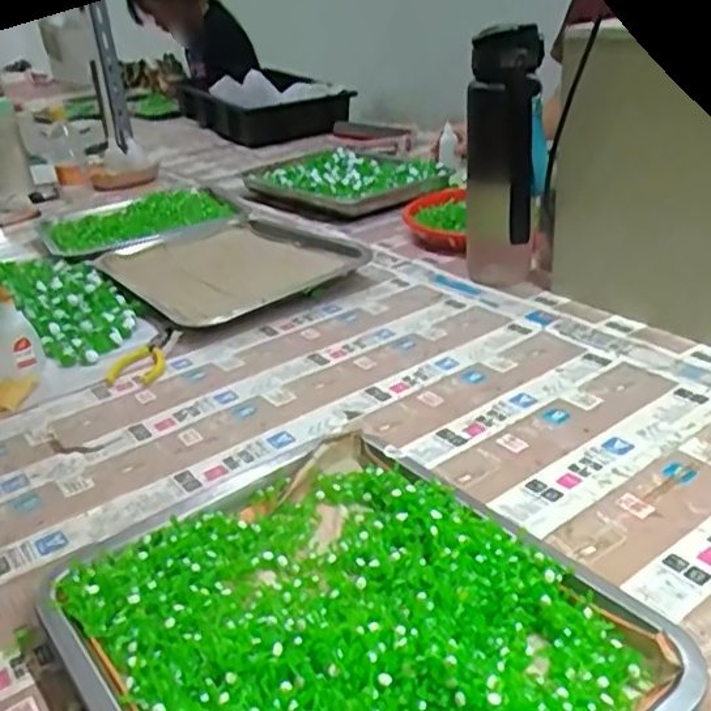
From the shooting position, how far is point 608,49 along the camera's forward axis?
2.247 ft

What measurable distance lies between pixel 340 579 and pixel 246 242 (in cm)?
81.8

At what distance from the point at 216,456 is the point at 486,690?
1.073ft

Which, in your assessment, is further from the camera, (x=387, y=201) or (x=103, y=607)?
(x=387, y=201)

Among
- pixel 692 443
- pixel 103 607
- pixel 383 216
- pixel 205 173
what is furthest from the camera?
pixel 205 173

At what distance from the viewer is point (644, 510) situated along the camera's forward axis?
507mm

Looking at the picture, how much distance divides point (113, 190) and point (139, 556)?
4.587 feet

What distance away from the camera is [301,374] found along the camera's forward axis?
738 mm

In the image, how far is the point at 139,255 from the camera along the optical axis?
1.166 meters

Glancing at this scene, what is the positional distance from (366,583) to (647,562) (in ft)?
0.581

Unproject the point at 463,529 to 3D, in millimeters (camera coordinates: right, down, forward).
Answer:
(68, 109, 462)

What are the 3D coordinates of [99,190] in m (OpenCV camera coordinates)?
(-0.591, -0.383, 1.704)

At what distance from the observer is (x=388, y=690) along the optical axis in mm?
371

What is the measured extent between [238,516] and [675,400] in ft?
1.235

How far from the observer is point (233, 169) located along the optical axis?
181.7cm

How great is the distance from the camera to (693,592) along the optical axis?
0.438 meters

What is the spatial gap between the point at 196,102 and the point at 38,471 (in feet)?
4.581

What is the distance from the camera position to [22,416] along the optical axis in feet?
2.371

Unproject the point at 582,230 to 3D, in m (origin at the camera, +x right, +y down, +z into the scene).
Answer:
(0.247, -0.136, 0.801)

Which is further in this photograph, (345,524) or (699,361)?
(699,361)

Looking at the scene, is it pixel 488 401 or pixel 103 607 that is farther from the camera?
pixel 488 401

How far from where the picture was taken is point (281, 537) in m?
0.502

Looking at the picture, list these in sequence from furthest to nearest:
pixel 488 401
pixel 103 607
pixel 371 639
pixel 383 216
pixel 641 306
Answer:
1. pixel 383 216
2. pixel 641 306
3. pixel 488 401
4. pixel 103 607
5. pixel 371 639
